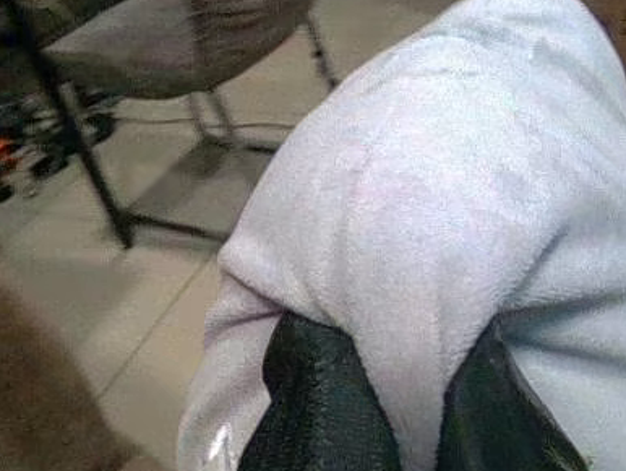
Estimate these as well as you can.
Prompt: please estimate depth for the surface at (443, 130)
A: 9.5 inches
B: 3.7 inches
C: 2.3 inches
D: 6.0 inches
Response: B: 3.7 inches

Prompt: Does the surface at (428, 161) lie farther from the camera than the surface at (516, 101)?
A: Yes
B: No
Response: B: No

Prompt: Which is closer: the surface at (253, 12), the surface at (214, 455)?
A: the surface at (253, 12)
B: the surface at (214, 455)
Response: B: the surface at (214, 455)

Prompt: Depth reading at the surface at (558, 10)?
A: 7.4 inches
B: 3.5 inches
Response: A: 7.4 inches

Prompt: I want to know how far the surface at (516, 101) is from the surface at (253, 12).
A: 306.7 inches
B: 42.5 inches
C: 158.7 inches
D: 82.1 inches
Response: B: 42.5 inches

Prompt: how far away is the surface at (433, 130) from the camera in this shot
A: 1.7 inches
B: 3.7 inches
Response: B: 3.7 inches

Prompt: If you measured straight from the surface at (428, 161) to the surface at (433, 130) with a ruler, what would you get?
Response: 0.4 inches

